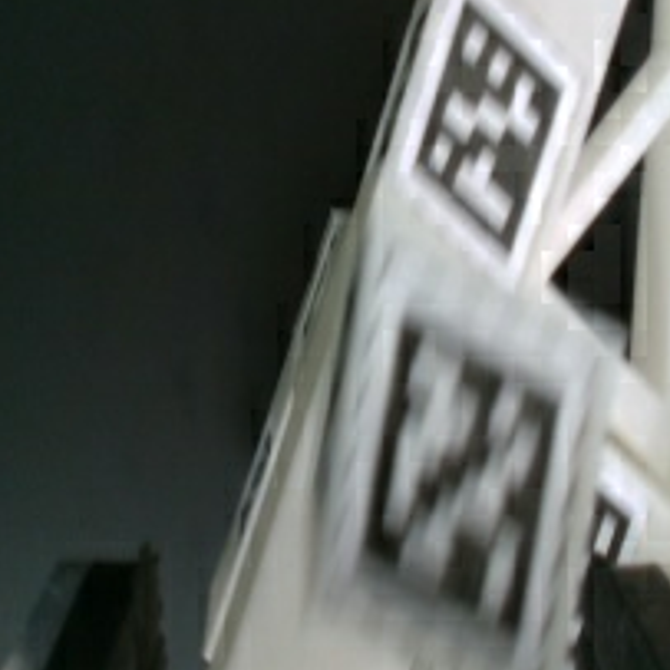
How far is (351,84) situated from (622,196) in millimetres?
100

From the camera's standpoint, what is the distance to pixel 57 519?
21.5 centimetres

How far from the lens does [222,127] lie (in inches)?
7.33

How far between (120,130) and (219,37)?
4.1 centimetres

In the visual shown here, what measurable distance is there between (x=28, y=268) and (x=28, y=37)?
0.048 m

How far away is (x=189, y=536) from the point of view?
215 millimetres

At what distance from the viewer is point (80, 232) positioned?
195 mm

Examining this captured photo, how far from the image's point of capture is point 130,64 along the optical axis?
7.23 inches

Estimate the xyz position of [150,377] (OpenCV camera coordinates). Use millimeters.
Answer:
(-72, 9, 204)

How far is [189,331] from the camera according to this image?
200 millimetres

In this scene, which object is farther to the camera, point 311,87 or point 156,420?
point 156,420

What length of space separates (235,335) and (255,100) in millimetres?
50

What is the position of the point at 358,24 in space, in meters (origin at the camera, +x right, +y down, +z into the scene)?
(0.008, -0.060, 0.179)

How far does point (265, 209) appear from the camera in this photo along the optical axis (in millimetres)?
191

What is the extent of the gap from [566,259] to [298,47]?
0.106 metres

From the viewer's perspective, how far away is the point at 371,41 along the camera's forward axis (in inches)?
7.07

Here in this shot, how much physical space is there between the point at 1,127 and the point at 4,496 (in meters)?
0.085

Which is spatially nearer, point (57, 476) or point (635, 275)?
point (635, 275)

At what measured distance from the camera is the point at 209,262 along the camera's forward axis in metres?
0.195

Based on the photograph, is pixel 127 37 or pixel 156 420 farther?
pixel 156 420

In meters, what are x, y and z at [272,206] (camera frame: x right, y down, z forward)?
(-0.023, -0.027, 0.191)
